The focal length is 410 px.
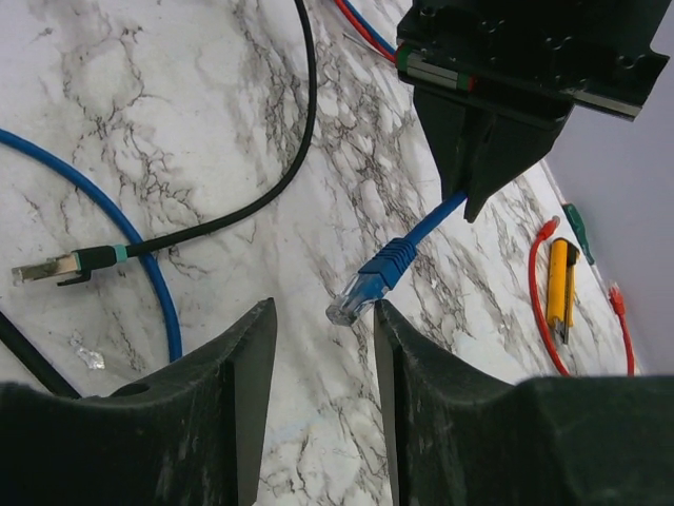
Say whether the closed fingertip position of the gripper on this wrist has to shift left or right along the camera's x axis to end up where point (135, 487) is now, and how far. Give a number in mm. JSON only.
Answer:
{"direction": "left", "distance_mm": 22}

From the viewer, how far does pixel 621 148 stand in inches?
20.12

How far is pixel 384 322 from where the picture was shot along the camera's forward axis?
0.12 metres

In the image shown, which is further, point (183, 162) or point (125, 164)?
point (183, 162)

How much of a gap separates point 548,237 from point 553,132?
0.37 metres

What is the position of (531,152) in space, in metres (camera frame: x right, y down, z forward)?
(0.069, -0.037, 0.147)

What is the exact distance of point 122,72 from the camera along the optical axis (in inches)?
9.75

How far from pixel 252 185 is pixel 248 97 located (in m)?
0.07

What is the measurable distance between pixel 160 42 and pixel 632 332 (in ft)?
1.99

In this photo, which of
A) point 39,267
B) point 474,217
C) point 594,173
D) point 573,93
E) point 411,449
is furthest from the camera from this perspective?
point 594,173

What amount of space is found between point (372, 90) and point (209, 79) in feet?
0.55

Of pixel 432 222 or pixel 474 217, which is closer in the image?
pixel 432 222

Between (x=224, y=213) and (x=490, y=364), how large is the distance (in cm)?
24.4

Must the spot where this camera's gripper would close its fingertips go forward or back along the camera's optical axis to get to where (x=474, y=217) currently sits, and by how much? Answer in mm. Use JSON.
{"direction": "forward", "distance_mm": 53}

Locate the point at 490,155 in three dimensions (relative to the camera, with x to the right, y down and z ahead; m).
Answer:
(0.058, -0.039, 0.160)

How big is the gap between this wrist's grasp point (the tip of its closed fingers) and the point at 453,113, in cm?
8.7

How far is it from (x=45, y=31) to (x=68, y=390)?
0.650ft

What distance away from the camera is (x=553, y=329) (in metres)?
0.41

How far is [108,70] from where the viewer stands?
0.24 m

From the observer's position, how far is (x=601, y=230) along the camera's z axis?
0.54m

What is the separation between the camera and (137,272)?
0.21 m

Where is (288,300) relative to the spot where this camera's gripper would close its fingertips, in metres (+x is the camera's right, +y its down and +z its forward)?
(-0.026, 0.008, 0.106)

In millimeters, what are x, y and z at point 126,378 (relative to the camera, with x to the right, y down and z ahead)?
(-100, 57, 191)

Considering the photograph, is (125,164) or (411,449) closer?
(411,449)

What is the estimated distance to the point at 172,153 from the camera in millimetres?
247

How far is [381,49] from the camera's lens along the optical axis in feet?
1.38

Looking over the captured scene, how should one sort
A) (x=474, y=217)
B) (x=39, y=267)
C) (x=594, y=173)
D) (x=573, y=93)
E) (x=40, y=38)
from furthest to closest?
1. (x=594, y=173)
2. (x=40, y=38)
3. (x=474, y=217)
4. (x=39, y=267)
5. (x=573, y=93)
